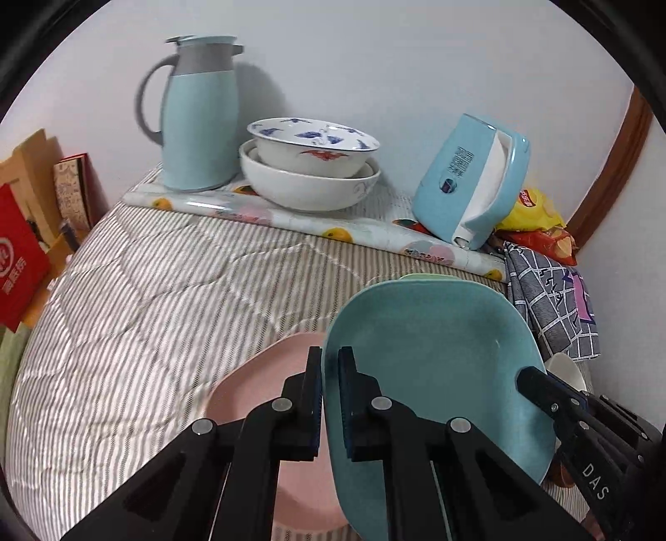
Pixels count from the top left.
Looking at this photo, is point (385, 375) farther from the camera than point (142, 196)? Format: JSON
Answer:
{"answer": false}
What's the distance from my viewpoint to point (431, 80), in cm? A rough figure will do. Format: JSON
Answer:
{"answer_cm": 29}
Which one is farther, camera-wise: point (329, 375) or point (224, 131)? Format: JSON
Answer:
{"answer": "point (224, 131)"}
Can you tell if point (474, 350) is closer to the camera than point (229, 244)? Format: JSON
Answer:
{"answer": true}
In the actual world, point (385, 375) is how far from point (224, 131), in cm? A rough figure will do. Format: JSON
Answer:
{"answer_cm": 36}
